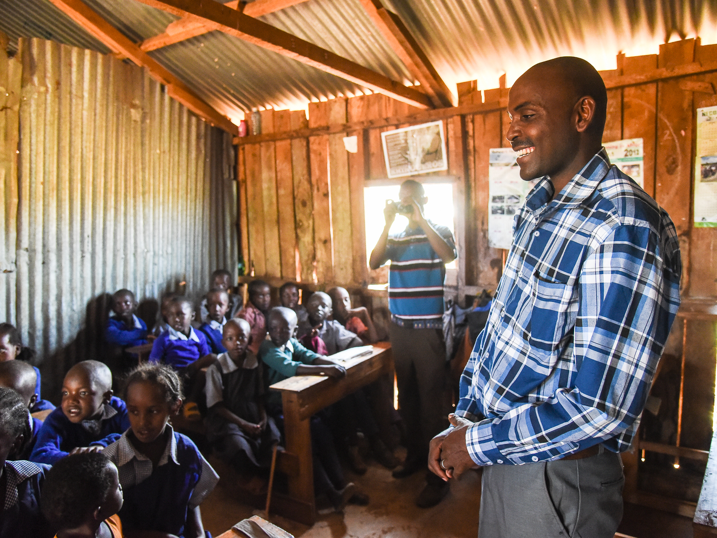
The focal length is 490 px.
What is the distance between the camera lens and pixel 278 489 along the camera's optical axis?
3.42m

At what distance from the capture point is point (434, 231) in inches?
140

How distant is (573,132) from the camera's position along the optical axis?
1254 millimetres

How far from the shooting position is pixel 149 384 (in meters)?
2.27

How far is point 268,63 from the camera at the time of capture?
5138 mm

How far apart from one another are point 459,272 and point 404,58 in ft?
6.54

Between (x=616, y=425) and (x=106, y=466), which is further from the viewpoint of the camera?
(x=106, y=466)

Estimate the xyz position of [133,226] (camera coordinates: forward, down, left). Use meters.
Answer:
(5.53, -0.47, 2.53)

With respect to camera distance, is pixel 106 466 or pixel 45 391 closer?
pixel 106 466

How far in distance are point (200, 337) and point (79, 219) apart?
1788 mm

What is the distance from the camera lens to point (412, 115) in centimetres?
488

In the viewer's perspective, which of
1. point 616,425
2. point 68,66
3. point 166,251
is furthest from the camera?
point 166,251

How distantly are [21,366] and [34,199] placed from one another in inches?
105

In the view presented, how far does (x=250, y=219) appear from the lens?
6.33 m

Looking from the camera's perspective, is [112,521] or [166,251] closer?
[112,521]

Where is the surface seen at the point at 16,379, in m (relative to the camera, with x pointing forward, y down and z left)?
(2.56, 0.57, 1.78)

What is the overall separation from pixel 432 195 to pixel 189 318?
8.61 ft

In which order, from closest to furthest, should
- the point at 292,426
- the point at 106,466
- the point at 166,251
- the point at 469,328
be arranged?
the point at 106,466 → the point at 292,426 → the point at 469,328 → the point at 166,251

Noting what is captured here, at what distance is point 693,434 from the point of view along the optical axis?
3.90 meters

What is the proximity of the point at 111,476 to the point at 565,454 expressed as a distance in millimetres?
1444

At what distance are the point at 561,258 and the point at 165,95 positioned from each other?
5.73m

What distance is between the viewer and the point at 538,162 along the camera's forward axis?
50.6 inches

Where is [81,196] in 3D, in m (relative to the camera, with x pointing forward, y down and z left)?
(5.04, -0.74, 2.84)
